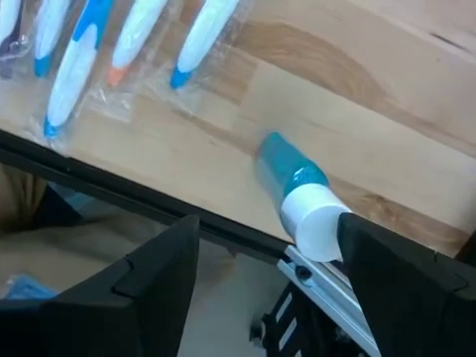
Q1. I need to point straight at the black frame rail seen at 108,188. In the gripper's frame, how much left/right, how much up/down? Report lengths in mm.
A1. left: 99, down: 26

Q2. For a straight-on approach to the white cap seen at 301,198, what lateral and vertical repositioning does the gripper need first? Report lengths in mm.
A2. right: 11, up: 5

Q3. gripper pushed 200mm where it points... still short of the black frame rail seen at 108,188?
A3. No.

